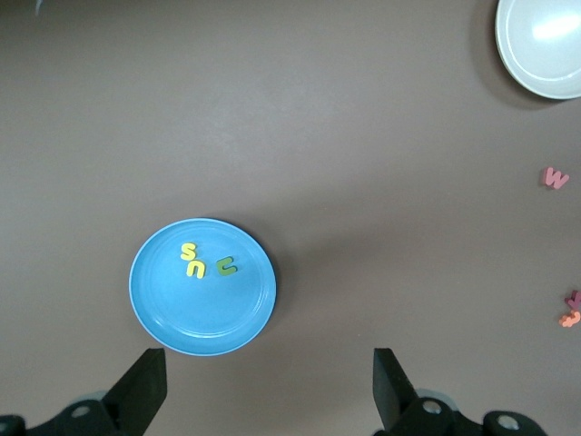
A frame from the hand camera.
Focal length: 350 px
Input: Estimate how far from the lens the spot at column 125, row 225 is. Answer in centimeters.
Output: 48.2 cm.
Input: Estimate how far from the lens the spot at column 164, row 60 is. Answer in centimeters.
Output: 44.9 cm.
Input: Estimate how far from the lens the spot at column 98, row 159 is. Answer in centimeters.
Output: 46.5 cm.
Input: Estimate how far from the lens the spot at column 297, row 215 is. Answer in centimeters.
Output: 49.4 cm.
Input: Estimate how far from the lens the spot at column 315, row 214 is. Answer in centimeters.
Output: 49.5 cm.
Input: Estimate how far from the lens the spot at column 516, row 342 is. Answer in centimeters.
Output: 54.6 cm.
